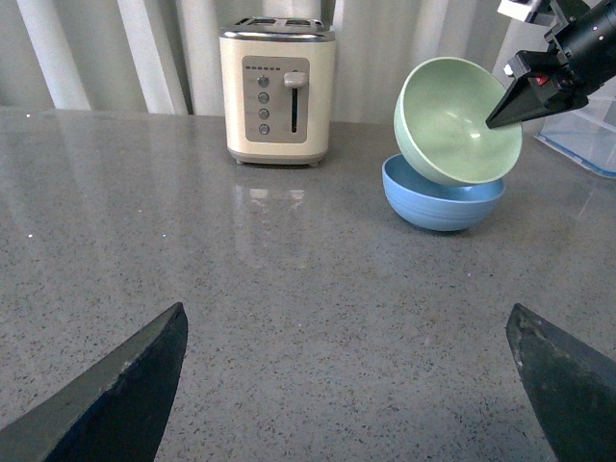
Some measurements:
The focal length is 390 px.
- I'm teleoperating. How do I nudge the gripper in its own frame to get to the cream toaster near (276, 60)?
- left: 4.6 cm, up: 2.2 cm and forward: 44.2 cm
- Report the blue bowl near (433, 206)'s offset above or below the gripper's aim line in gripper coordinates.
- down: 9.6 cm
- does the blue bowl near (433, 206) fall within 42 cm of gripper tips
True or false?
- true
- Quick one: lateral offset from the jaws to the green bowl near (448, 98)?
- right: 15.5 cm
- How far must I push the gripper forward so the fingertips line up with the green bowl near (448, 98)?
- 38.7 cm
